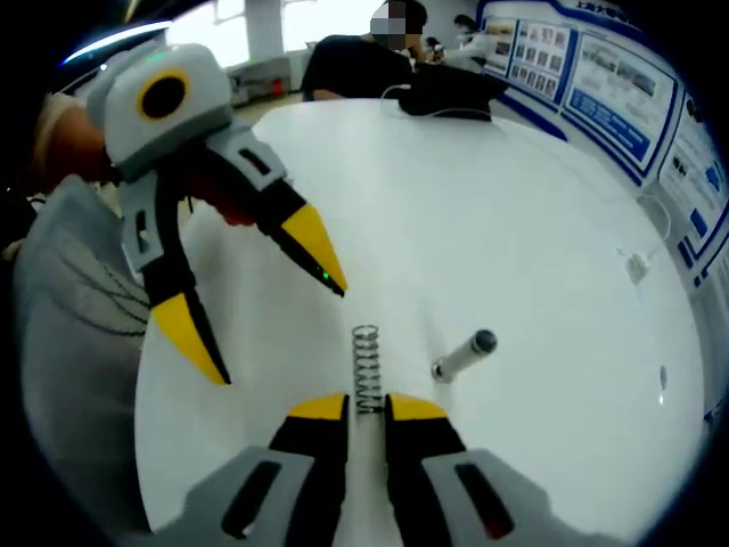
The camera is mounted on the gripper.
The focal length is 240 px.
I need the actual distance from the white counter seen at (512, 205) to the spring seen at (366, 366), not the on-screen one. Answer in cm. Reply in plain English.
It comes to 24.0cm.
From the camera, how far is the white counter seen at (512, 205)? Answer in cm. Reply in plain English.
Maybe 23.5cm.
How much distance lies between pixel (493, 268) and pixel (420, 226), point to point? Answer in cm. Reply in plain English.
I get 7.4cm.
The spring seen at (366, 366) closer than 10cm to the lens?
no
Estimate the camera's range to pixel (493, 133). Answer in cm. Reply in plain English.
I'd estimate 37.4cm.
Report the depth value at pixel (383, 234). Answer in cm. Reply in plain English.
The camera is 19.8cm from pixel (383, 234).
Pixel (539, 378) is how far from the camera? Answer in cm. Reply in plain English.
Estimated at 13.1cm.
Figure out whether pixel (572, 236) or pixel (493, 268) is nearer the camera. Reply in plain English.
Closer: pixel (493, 268)
